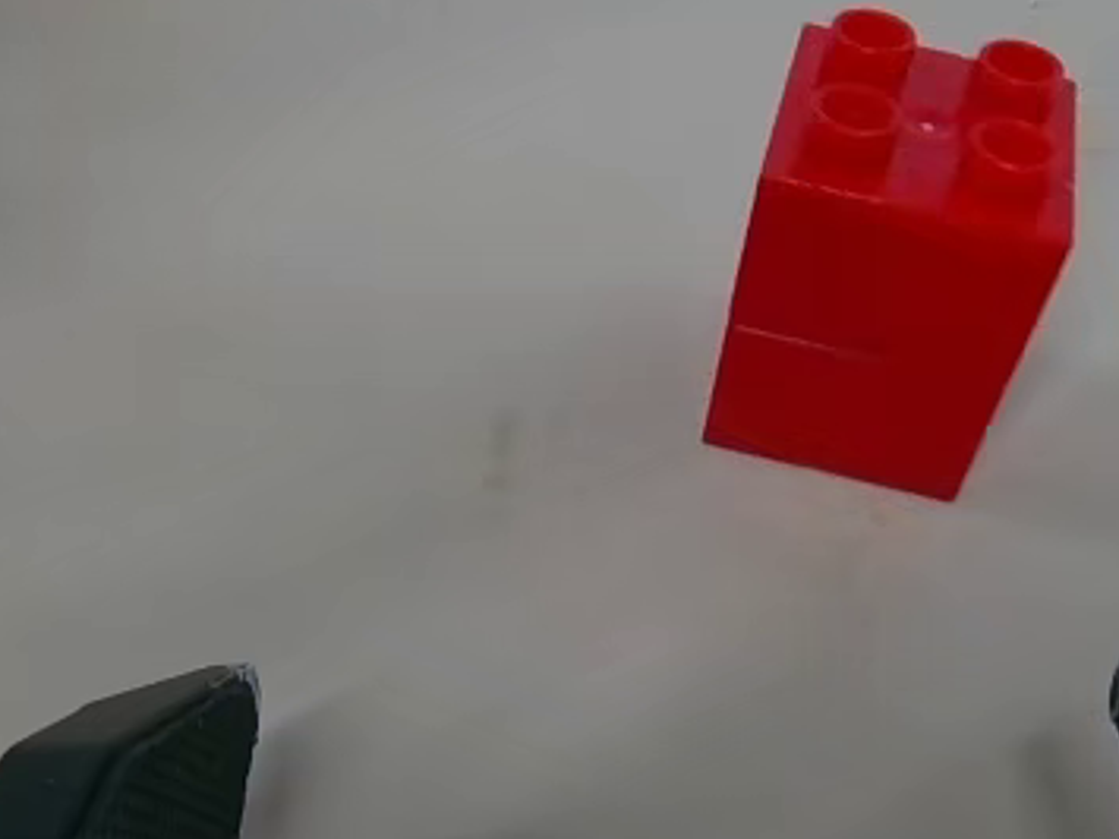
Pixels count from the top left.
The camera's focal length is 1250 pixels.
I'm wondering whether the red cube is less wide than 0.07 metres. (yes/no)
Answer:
Yes
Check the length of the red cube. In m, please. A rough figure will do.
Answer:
0.05 metres
